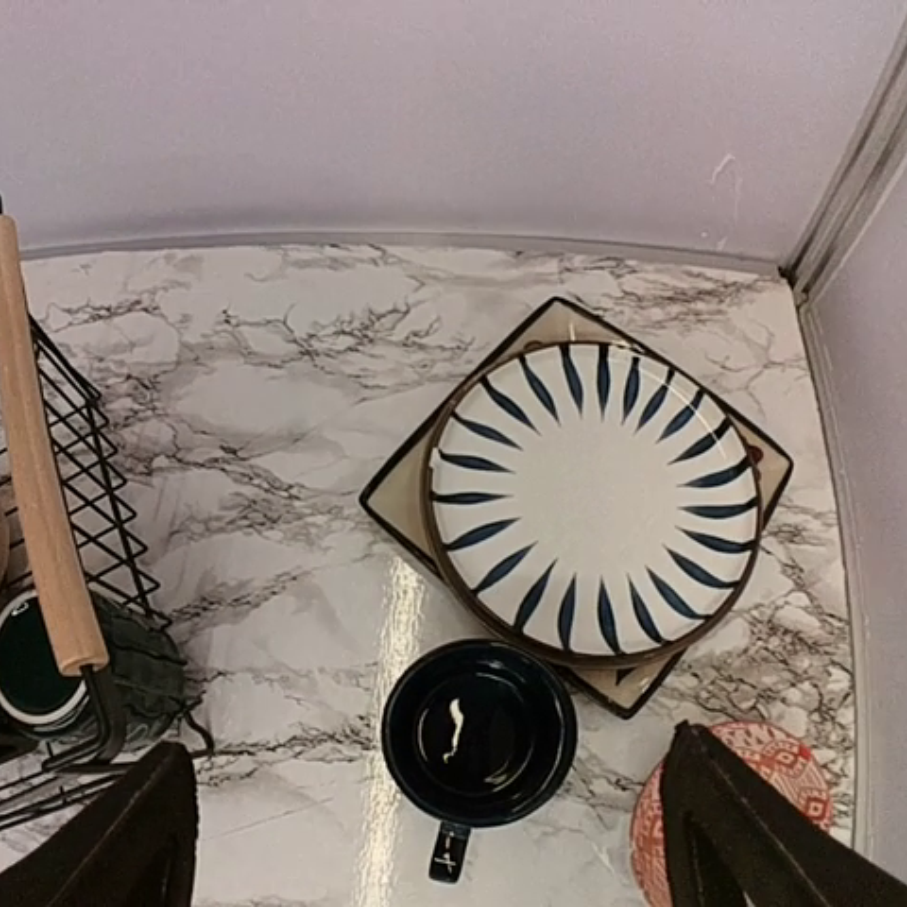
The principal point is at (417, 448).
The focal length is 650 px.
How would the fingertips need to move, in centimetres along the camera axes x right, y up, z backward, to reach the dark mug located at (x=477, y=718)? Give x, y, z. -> (3.2, -9.6, -24.3)
